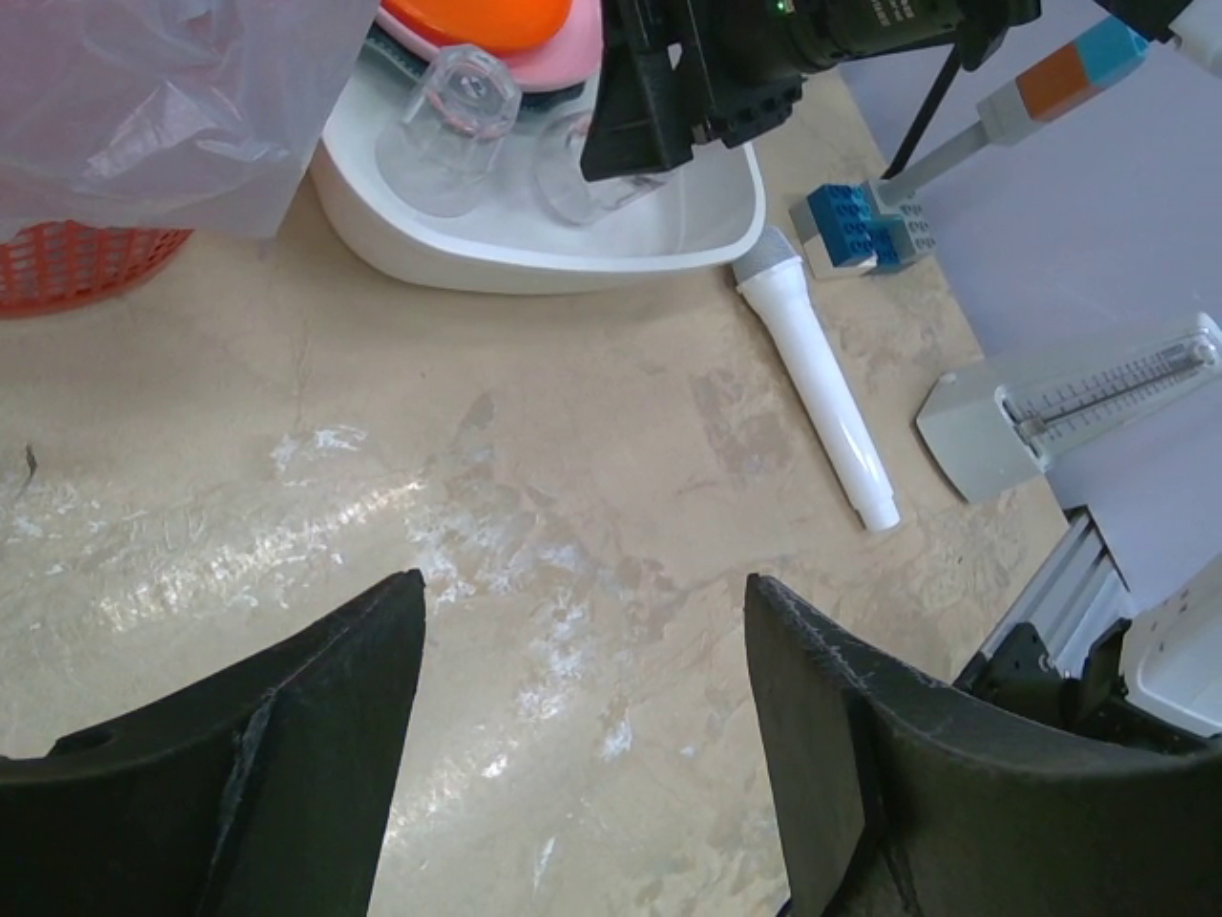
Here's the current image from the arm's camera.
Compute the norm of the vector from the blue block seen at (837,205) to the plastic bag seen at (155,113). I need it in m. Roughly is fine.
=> 0.53 metres
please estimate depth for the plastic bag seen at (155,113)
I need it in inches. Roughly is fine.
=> 6 inches
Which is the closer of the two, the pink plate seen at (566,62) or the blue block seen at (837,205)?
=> the pink plate
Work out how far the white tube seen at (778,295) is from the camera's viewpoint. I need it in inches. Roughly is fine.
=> 21 inches
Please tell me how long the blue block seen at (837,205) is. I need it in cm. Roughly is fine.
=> 7 centimetres
